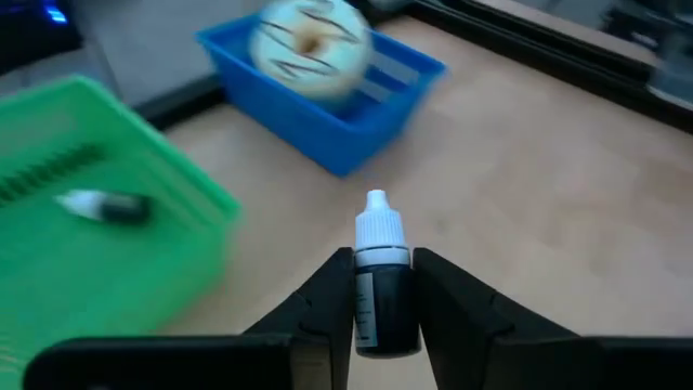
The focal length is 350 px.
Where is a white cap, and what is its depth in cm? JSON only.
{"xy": [379, 221], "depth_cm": 10.1}
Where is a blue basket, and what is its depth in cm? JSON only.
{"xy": [340, 140], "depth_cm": 21.7}
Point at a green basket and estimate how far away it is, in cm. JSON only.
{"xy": [100, 280], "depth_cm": 18.2}
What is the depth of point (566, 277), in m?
0.21
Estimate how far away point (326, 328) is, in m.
0.06
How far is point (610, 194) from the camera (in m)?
0.27
